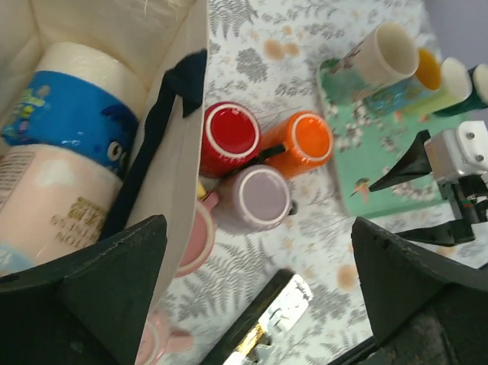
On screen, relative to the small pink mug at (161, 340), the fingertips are higher.
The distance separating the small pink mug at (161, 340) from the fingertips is 21 centimeters.
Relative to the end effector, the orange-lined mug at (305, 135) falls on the right.
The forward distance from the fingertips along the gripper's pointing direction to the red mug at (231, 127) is 22 centimeters.
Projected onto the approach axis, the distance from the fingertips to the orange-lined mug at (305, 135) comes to 26 centimeters.
